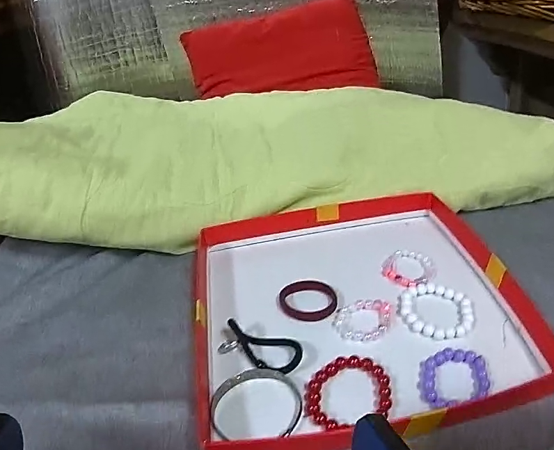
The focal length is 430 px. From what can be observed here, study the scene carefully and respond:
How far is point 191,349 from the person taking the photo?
1.105 ft

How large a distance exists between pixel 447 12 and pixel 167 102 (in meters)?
0.745

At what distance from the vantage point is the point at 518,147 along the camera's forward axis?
48.7 centimetres

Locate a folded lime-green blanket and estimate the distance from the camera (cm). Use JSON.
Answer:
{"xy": [219, 163], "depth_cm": 48.8}

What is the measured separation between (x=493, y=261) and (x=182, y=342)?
0.290 meters

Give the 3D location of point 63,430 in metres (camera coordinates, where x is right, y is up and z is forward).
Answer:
(-0.155, -0.151, 0.260)

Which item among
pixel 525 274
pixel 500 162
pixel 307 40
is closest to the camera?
pixel 525 274

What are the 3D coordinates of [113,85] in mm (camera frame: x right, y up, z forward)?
(-387, 363, 979)

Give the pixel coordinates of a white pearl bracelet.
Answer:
(435, 314)

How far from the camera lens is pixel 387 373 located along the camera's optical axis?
28.8 centimetres

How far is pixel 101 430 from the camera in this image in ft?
0.863

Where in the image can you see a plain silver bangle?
[255,414]

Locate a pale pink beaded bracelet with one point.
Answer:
[361,319]

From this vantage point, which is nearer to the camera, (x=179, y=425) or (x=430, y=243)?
(x=179, y=425)

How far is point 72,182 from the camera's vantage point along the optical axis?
0.429 m

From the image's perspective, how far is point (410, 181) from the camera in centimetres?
48.2

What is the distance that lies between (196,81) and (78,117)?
0.361 metres

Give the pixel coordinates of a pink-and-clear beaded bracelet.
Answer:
(408, 266)

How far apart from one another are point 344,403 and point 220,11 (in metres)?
0.917

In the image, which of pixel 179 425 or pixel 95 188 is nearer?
pixel 179 425

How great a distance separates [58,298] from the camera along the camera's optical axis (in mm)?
407

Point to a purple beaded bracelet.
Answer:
(453,375)

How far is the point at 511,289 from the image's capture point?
0.329 metres
